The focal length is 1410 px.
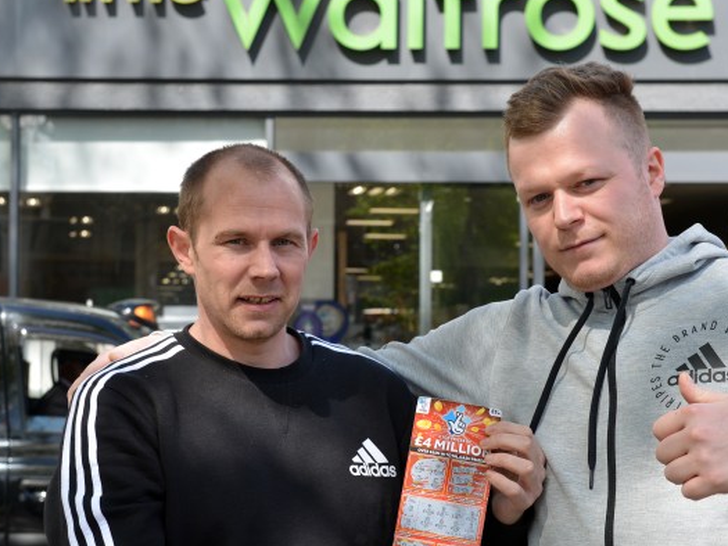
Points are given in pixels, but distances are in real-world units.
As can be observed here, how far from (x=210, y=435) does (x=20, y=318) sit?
6126 mm

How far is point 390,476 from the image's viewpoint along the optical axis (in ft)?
8.33

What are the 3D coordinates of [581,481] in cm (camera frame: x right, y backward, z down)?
(38, -243, 36)

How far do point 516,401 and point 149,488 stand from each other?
27.5 inches

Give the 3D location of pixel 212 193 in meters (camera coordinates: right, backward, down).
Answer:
(-0.27, -2.52, -0.14)

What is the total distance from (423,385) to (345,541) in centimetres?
46

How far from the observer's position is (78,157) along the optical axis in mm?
12896

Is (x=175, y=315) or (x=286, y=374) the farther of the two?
(x=175, y=315)

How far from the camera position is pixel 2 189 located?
1290 cm

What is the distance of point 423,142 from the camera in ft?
41.8

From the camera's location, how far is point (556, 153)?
2.47 m

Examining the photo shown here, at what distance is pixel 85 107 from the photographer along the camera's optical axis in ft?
41.9

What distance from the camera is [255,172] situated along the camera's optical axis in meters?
2.53

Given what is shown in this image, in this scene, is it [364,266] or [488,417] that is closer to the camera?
[488,417]

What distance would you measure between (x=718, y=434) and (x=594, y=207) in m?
0.62

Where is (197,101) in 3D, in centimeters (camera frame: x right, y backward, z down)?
(-148, -1277, -153)

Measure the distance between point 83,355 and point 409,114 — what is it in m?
5.30

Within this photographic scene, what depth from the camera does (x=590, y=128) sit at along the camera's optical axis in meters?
2.47

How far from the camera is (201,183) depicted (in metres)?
2.54

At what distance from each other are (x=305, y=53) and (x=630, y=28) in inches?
114

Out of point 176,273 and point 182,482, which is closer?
point 182,482
